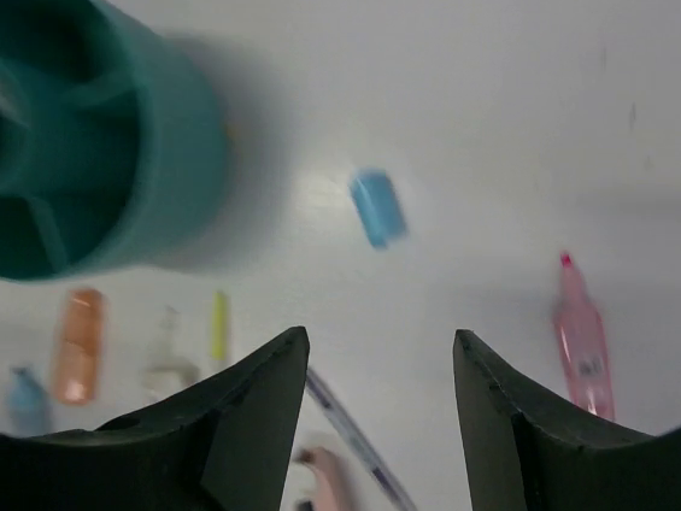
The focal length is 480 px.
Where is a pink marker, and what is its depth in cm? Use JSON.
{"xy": [580, 330], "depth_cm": 29.1}
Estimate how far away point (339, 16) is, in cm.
30.0
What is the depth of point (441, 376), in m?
0.316
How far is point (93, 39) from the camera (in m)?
0.254
